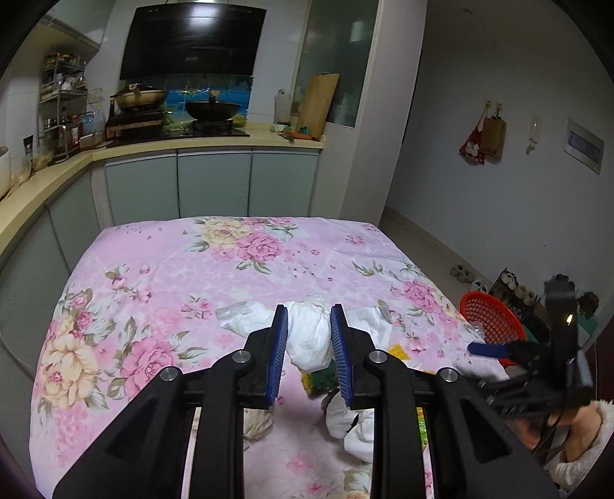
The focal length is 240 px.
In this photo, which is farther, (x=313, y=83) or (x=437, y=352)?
(x=313, y=83)

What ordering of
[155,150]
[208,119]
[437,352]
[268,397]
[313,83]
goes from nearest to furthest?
[268,397]
[437,352]
[155,150]
[208,119]
[313,83]

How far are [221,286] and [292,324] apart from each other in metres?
0.238

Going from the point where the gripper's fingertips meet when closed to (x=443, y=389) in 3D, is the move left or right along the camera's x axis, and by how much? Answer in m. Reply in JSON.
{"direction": "right", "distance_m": 0.043}

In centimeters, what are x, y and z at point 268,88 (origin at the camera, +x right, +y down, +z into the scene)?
(-26.5, -115.3, 132.3)

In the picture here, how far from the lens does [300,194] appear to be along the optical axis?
1.321m

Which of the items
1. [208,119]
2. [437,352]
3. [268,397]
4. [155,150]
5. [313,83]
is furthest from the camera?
[313,83]

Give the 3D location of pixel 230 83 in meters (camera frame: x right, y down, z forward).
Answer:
(-0.496, -1.121, 1.189)

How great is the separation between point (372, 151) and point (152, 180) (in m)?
1.038

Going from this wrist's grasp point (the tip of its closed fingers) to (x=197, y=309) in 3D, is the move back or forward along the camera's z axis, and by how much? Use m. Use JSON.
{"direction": "forward", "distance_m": 0.148}

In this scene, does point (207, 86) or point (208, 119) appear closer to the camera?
point (208, 119)

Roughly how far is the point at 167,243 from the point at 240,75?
4.674 ft

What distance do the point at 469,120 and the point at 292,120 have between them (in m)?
1.575

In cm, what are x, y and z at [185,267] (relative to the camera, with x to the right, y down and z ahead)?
(-18.7, 1.9, 33.3)

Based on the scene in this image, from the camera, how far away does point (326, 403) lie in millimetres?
198

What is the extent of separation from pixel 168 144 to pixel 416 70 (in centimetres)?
126.6

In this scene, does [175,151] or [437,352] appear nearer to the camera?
[437,352]

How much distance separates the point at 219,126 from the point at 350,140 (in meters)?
0.730

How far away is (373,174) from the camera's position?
1.122m

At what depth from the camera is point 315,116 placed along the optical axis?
3.757ft

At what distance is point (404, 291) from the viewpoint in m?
0.379

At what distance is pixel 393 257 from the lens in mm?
471

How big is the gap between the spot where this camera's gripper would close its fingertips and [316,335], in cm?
2.3

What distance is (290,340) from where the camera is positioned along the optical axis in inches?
4.24

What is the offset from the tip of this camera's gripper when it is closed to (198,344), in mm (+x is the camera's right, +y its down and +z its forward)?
(-124, 67, 108)

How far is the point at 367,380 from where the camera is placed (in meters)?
0.069

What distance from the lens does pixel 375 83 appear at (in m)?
0.821
